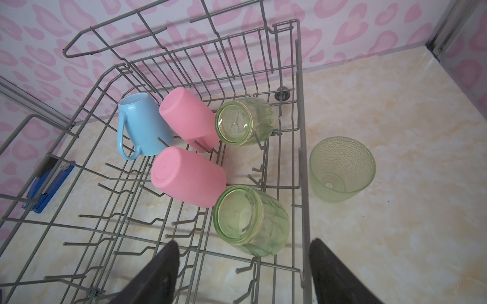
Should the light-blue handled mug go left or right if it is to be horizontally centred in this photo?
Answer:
right
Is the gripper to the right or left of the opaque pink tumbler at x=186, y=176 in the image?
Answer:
right
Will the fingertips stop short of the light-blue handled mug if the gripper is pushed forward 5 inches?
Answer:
Yes.
